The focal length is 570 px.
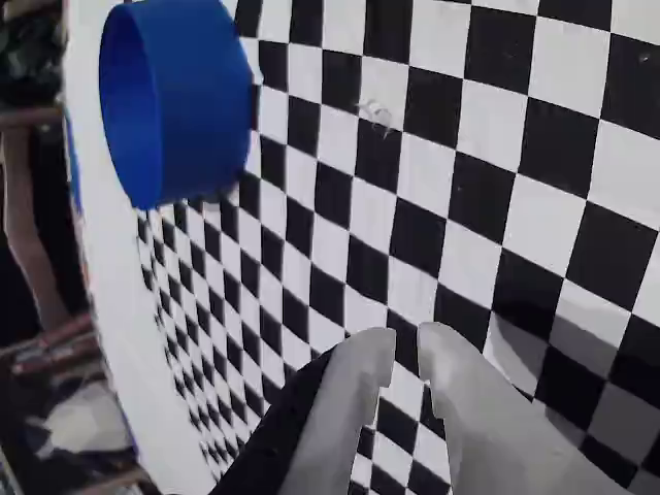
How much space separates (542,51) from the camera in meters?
0.120

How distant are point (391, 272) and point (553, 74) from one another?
0.086 m

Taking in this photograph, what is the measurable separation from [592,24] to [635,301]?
65mm

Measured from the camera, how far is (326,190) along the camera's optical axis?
0.648 feet

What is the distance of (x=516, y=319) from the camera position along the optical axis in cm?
14.9

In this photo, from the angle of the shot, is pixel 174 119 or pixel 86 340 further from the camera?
pixel 86 340

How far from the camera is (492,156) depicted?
0.462ft

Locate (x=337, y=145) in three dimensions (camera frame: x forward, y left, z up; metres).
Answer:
(0.186, 0.011, 0.032)

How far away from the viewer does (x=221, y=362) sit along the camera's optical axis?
0.322m

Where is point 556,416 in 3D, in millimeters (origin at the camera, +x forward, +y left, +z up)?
(144, -52, -48)

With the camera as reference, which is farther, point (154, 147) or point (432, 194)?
point (154, 147)

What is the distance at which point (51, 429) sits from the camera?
1185 millimetres

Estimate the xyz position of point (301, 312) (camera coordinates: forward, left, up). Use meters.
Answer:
(0.231, 0.028, -0.029)

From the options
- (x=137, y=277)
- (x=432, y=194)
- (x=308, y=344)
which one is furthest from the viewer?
(x=137, y=277)

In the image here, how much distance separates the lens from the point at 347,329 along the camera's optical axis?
209mm

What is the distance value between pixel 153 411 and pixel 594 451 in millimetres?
505

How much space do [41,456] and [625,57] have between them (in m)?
1.551

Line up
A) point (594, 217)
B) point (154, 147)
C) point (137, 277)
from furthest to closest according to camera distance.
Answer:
point (137, 277) → point (154, 147) → point (594, 217)

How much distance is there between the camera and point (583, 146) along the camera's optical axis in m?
0.120

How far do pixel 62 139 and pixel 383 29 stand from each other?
3.159ft

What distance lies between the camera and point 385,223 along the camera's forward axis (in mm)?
179
